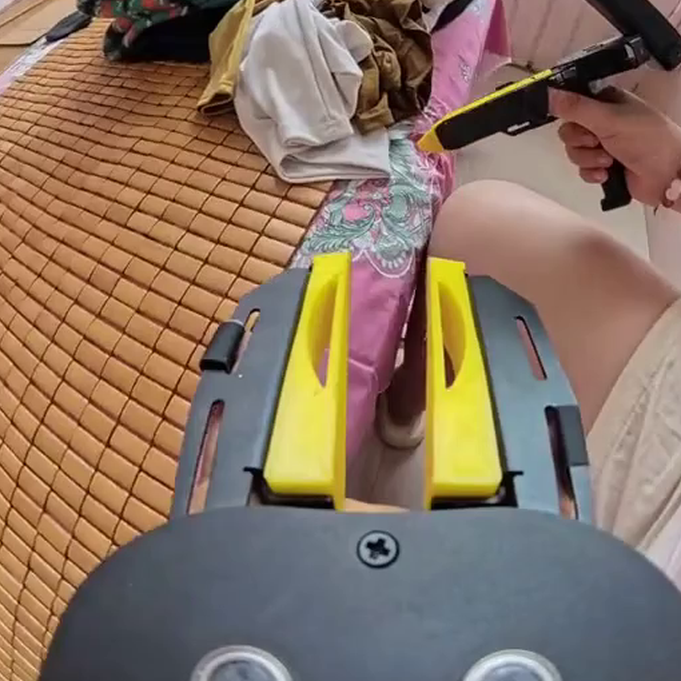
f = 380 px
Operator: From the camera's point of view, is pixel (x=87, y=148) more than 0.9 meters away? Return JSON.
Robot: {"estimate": false}
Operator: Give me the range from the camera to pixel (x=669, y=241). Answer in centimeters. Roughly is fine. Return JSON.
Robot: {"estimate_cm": 90}
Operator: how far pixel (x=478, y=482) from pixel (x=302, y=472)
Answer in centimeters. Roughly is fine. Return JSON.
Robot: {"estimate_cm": 3}
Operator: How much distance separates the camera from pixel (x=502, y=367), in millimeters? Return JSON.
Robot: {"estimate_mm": 82}
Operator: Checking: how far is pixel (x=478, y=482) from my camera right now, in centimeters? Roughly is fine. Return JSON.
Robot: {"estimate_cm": 7}
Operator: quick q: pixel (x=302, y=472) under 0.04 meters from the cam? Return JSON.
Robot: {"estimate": false}
